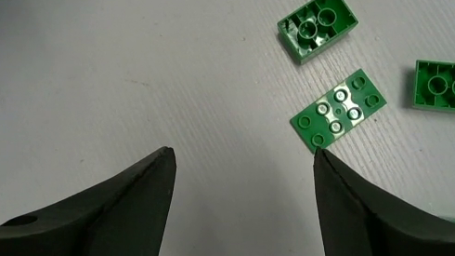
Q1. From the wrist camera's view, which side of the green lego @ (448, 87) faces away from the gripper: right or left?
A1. right

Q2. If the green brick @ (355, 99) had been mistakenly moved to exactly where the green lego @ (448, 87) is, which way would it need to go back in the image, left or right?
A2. left

